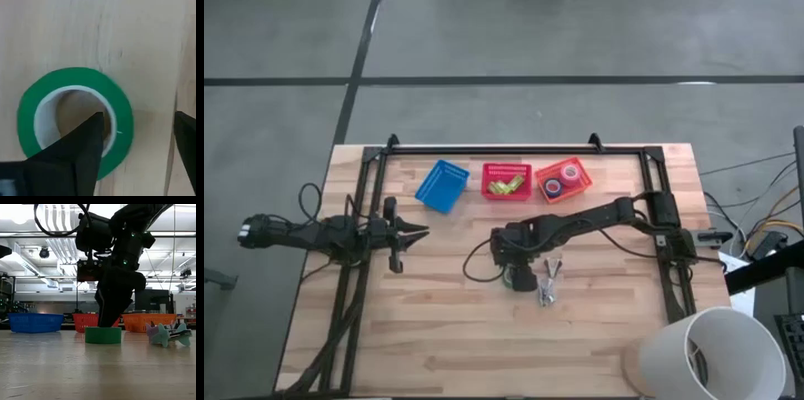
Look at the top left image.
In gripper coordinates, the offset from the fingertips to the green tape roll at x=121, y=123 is 13mm to the left, 6mm up and 11mm back.
